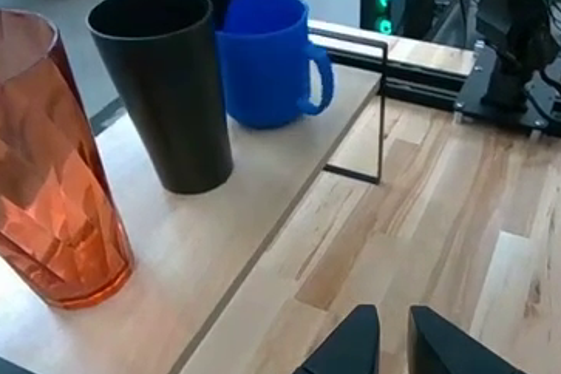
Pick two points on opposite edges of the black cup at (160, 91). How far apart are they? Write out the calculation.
True size ~ 6.4 cm
Endpoints: (120, 97), (220, 83)
Size in pixels = sqrt((220 - 120)**2 + (97 - 83)**2) = 101 px
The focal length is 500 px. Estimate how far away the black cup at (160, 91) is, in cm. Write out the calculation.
Distance from the camera = focal length * true size / size in pixels = 500 * 6.4 / 101 = 31.7 cm
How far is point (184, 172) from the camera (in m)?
0.375
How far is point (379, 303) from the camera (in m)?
0.509
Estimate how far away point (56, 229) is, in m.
0.269
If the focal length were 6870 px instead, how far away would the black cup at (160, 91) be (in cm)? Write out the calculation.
Distance from the camera = focal length * true size / size in pixels = 6870 * 6.4 / 101 = 435.3 cm
